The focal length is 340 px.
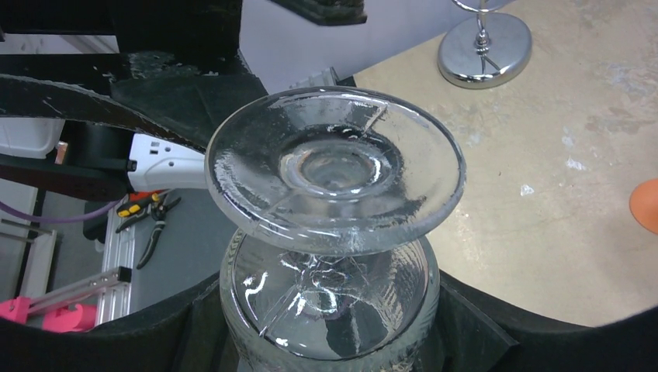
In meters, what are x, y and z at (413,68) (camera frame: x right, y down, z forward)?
(0.143, -0.222, 0.610)

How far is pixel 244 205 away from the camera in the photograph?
66 millimetres

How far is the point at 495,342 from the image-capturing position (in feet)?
0.198

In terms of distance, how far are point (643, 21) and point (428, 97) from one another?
12.39 inches

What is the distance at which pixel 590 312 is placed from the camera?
38.5cm

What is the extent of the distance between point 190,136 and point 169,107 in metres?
0.016

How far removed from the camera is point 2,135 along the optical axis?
11.34 inches

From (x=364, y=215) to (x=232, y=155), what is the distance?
33 millimetres

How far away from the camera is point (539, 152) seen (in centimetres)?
47.3

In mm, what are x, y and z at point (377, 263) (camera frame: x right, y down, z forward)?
(11, 19, 90)

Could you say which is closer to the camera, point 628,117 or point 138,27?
point 138,27

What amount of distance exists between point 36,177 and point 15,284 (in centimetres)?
248.1

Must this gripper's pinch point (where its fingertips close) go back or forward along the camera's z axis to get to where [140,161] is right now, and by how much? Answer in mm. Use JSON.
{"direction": "forward", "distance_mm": 224}

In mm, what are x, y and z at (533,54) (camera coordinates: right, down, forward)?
(316, -217, 531)

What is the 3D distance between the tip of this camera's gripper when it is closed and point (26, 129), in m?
0.312

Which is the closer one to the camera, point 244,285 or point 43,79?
point 244,285

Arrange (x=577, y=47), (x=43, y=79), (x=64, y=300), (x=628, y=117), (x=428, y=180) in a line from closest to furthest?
(x=428, y=180) → (x=43, y=79) → (x=628, y=117) → (x=577, y=47) → (x=64, y=300)

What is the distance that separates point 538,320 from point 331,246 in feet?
0.145

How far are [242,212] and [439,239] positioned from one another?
17.83 inches

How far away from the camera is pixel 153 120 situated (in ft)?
0.395

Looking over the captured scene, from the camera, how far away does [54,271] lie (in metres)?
2.013

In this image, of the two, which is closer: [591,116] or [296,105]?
[296,105]

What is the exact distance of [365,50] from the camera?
652 mm

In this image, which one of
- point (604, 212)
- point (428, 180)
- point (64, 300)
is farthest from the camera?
point (64, 300)

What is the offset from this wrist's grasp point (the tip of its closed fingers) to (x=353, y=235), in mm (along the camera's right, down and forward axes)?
(5, -18, -85)

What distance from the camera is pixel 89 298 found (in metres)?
0.700

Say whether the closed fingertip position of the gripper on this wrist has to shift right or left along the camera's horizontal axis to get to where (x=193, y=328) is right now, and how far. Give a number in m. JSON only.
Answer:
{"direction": "left", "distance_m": 0.029}
